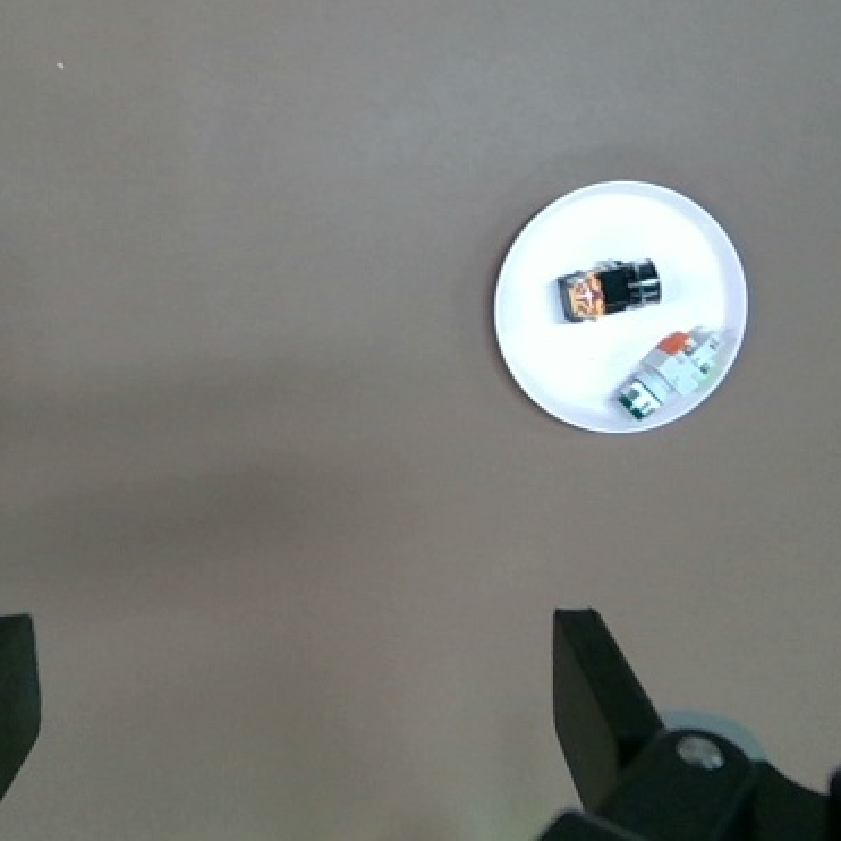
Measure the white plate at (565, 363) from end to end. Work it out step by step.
Actual size: about 18.5 cm
Edges: (495, 307), (746, 307)
Size in the image = 746 - 495 = 251 px
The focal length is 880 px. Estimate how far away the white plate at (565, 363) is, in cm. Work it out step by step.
Distance from the camera = focal length * actual size / size in the image = 880 * 18.5 / 251 = 64.9 cm
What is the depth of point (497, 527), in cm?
67.2
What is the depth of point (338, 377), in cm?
66.0
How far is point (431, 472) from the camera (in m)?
0.668
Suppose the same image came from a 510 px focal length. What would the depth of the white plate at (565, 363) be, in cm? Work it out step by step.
Distance from the camera = focal length * actual size / size in the image = 510 * 18.5 / 251 = 37.6 cm
